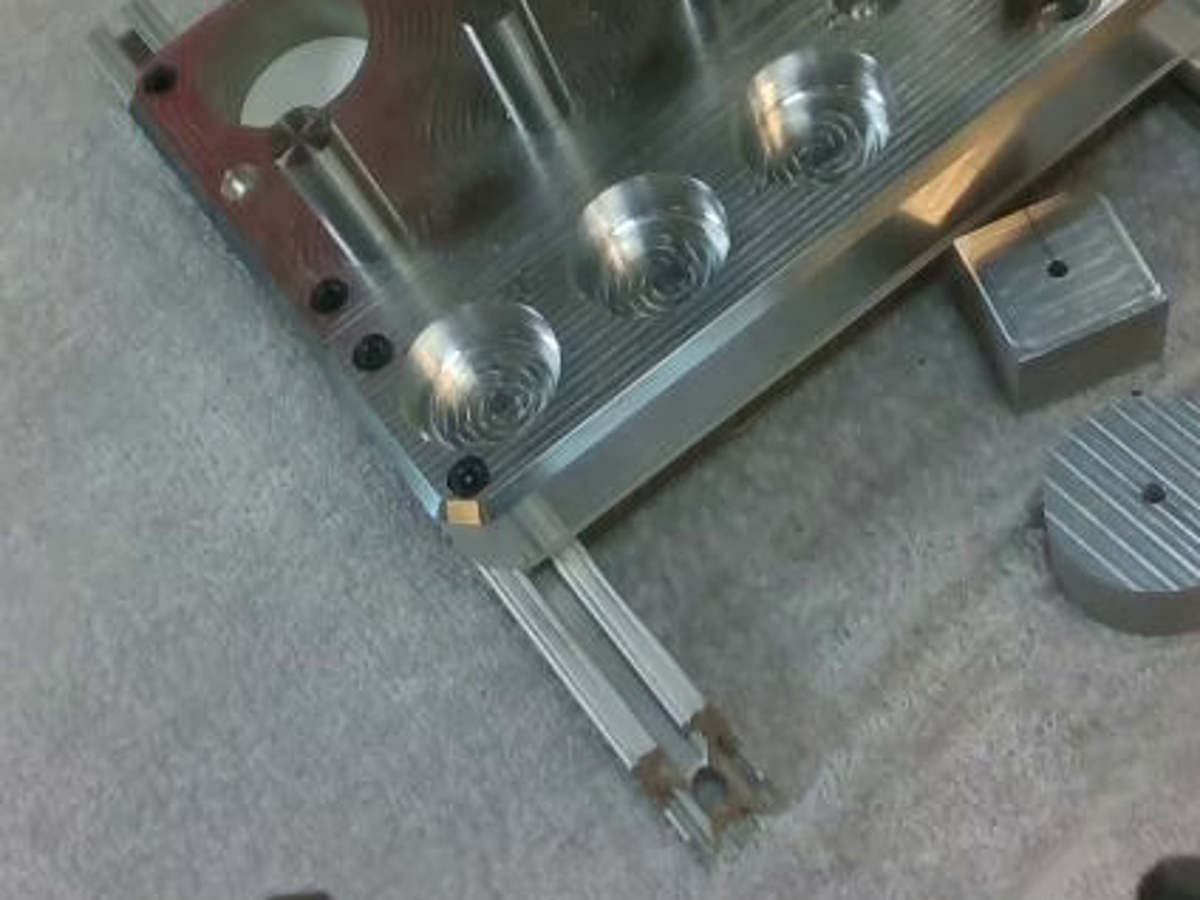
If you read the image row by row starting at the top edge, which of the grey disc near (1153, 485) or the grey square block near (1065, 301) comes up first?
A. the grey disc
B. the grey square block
B.
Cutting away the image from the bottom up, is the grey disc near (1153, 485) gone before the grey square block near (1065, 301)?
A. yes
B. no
A.
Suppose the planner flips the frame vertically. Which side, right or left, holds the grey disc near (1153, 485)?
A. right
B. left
A.
